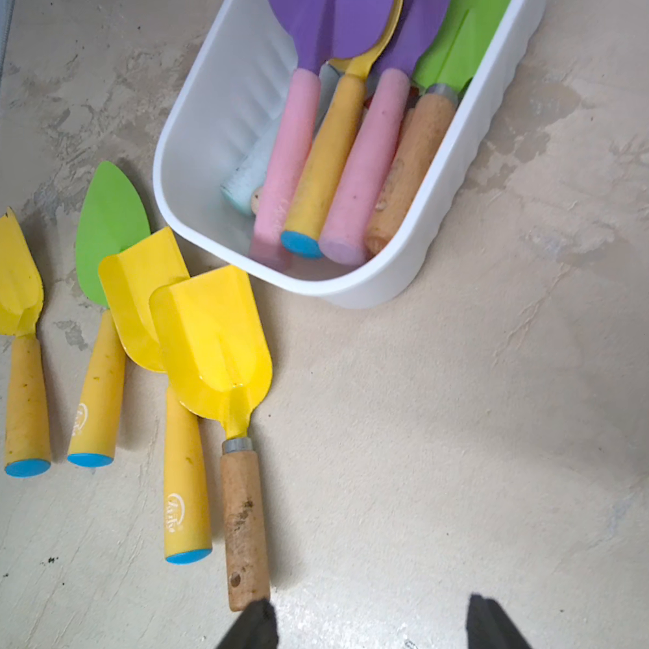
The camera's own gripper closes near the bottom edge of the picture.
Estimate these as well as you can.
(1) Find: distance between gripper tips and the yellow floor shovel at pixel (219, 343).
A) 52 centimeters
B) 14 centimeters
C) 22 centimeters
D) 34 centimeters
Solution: C)
